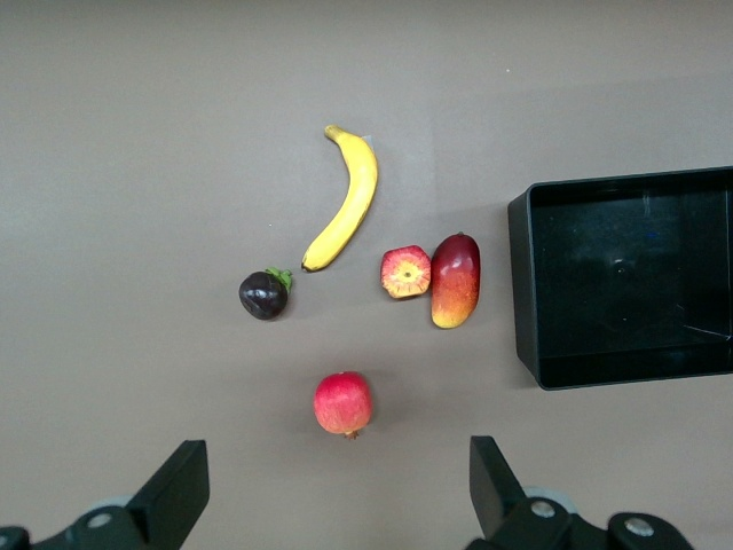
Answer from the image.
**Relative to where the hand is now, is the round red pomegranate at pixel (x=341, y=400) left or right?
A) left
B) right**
A) left

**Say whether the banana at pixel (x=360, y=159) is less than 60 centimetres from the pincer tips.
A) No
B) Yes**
B) Yes

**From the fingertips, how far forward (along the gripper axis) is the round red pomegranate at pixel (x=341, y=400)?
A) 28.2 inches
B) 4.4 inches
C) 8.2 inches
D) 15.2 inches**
D) 15.2 inches

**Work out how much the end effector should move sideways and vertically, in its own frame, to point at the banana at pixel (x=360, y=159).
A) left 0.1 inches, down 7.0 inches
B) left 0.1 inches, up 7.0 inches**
B) left 0.1 inches, up 7.0 inches

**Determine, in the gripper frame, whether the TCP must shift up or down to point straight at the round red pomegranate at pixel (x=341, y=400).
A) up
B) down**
B) down

